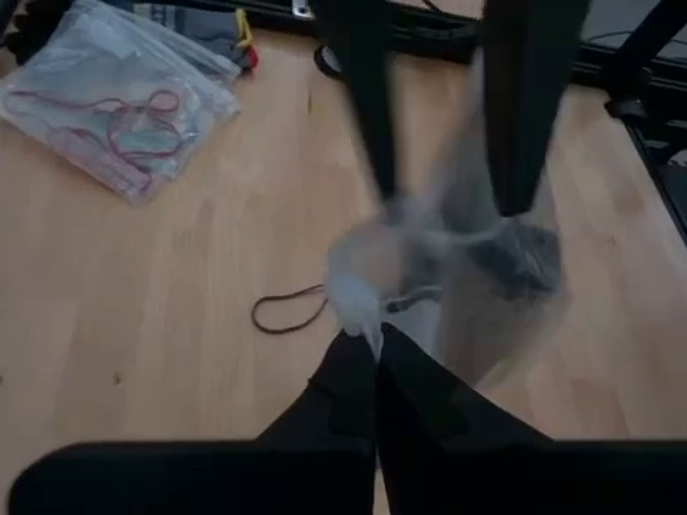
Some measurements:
viewer distance to the spot at column 586, row 219:
49.8 centimeters
camera range to the spot at column 319, row 223:
41.0 centimeters
the spot at column 252, row 351 depth estimate:
33.7 centimeters
the spot at column 202, row 422 depth:
30.3 centimeters
sensor-to-spot at column 52, row 374 distance:
29.6 centimeters
the spot at column 169, row 46 depth (from camera):
44.9 centimeters
real distance the spot at column 202, row 422 to the spot at column 169, row 46:
35.8 centimeters
